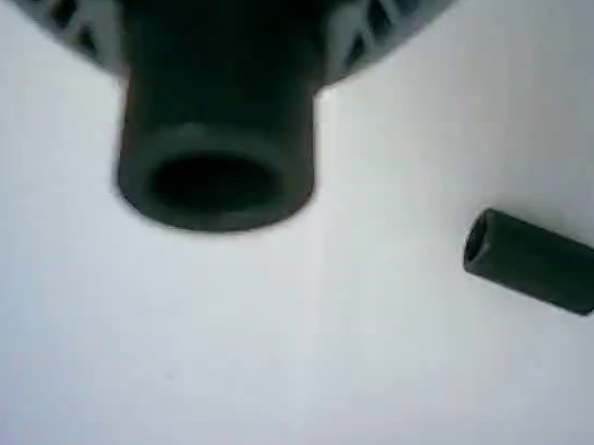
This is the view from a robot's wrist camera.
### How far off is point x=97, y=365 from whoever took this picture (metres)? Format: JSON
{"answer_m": 0.265}

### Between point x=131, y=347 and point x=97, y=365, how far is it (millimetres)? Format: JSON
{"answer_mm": 18}

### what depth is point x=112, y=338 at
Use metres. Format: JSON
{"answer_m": 0.272}

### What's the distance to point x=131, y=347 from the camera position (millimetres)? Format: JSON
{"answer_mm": 270}

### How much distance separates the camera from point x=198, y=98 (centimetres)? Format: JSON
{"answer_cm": 4.7}

